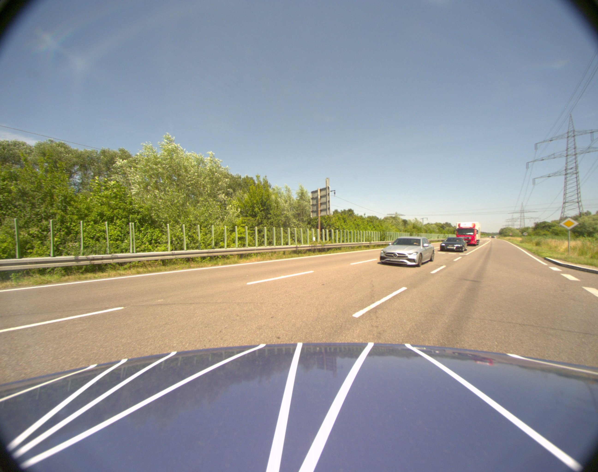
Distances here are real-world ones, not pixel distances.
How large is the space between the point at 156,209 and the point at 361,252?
15816mm

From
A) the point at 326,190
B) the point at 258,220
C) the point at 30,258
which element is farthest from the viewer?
the point at 326,190

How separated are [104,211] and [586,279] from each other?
67.0 feet

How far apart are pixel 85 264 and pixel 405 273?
39.2 feet

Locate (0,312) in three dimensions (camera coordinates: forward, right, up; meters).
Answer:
(4.34, -6.20, -1.54)

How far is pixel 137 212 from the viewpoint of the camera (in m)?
10.1

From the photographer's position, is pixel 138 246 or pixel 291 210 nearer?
pixel 138 246

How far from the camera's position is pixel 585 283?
7560 millimetres

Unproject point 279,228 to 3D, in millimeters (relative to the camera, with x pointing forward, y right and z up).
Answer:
(17353, -1704, 856)

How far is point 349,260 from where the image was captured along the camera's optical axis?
1302 cm

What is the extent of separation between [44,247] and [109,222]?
2319 mm

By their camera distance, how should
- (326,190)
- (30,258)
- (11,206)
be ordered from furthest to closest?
(326,190)
(11,206)
(30,258)

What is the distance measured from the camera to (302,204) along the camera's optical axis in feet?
64.1

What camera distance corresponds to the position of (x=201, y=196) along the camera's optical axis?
13.4 meters

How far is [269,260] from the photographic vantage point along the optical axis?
12439mm

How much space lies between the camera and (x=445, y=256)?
54.3 feet

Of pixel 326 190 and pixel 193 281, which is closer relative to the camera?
pixel 193 281

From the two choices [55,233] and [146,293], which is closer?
[146,293]

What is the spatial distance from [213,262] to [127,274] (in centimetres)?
346

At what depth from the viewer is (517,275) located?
8.92 metres

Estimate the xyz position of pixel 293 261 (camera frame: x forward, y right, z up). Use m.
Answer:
(12.68, -0.42, -1.37)

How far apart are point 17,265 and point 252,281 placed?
6722mm

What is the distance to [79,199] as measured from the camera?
31.0 feet
